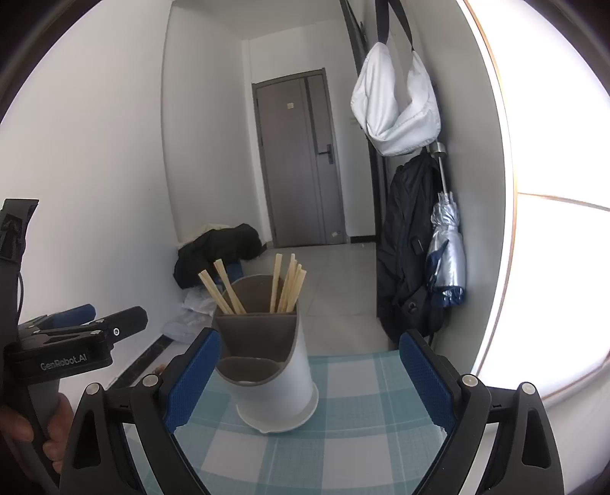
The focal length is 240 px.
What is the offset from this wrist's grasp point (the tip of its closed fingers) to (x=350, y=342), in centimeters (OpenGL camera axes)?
(17.7, -32.0, -90.1)

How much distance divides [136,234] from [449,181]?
1.28m

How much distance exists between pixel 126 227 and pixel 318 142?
6.595 ft

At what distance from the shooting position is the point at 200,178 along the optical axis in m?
1.49

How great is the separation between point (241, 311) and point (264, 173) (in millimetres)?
2465

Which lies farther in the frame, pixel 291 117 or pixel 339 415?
pixel 291 117

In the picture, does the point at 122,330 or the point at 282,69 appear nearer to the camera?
the point at 122,330

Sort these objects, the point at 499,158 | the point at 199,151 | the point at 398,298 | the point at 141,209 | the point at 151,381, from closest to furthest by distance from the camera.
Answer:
the point at 151,381
the point at 499,158
the point at 398,298
the point at 141,209
the point at 199,151

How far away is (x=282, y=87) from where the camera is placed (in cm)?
205.0

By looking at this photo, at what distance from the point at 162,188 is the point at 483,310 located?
149.1 cm

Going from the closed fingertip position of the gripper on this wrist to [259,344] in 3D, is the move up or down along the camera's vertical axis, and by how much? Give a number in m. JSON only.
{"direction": "down", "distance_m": 0.060}

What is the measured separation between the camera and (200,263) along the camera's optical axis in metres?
1.13

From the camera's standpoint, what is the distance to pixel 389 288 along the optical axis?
0.52m

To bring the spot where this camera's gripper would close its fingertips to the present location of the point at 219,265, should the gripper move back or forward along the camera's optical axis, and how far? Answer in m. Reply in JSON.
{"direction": "forward", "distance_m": 0.141}

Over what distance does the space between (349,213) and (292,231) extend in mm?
671

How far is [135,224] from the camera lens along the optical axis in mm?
929

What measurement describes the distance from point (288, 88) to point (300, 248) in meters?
1.85

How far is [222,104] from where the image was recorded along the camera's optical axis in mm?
1678

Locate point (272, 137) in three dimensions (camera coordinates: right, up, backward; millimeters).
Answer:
(-442, 1405, -2301)

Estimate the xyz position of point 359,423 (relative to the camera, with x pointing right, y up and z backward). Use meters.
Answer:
(0.059, -0.201, -0.243)

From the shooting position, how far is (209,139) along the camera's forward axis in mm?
1564

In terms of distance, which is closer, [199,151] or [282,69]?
[199,151]

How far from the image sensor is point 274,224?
8.789ft

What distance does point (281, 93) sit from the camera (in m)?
2.08

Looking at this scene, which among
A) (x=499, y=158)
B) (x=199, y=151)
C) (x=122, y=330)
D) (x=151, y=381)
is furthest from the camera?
(x=199, y=151)

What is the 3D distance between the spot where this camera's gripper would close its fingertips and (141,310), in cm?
13.1

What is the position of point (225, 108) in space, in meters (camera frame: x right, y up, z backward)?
(-0.806, 1.459, -1.741)
